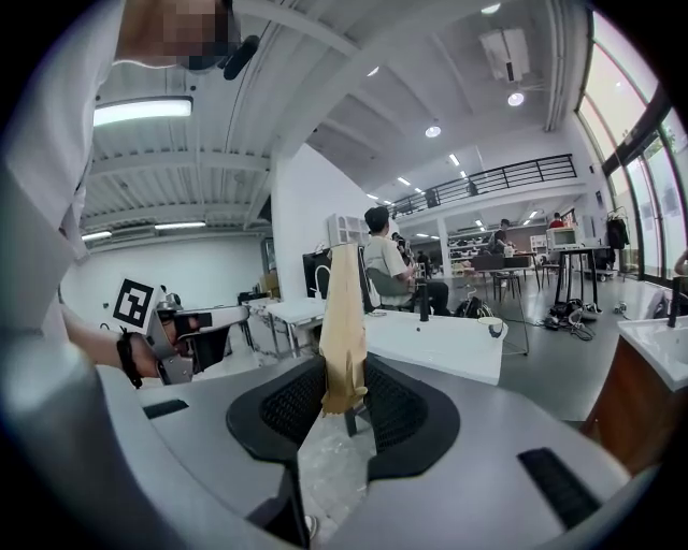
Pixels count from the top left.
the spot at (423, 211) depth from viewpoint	217.5 in.
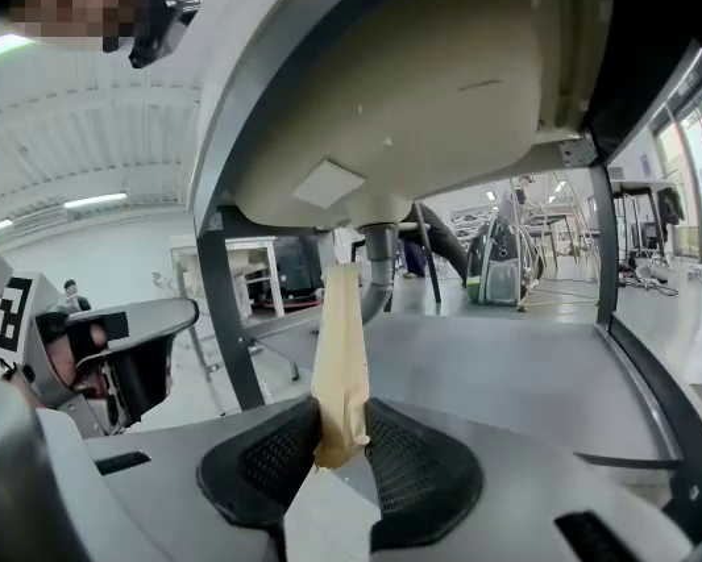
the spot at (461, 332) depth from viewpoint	11.5 in.
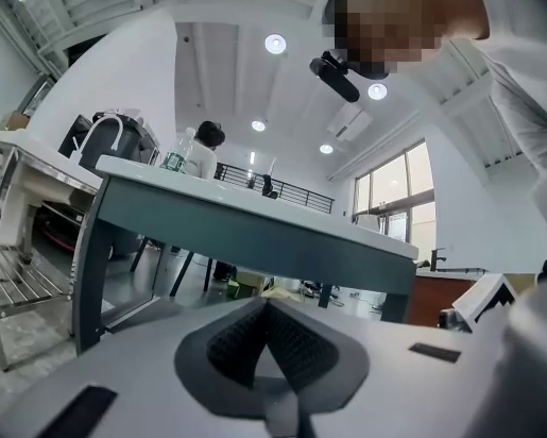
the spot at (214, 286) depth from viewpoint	48.8 in.
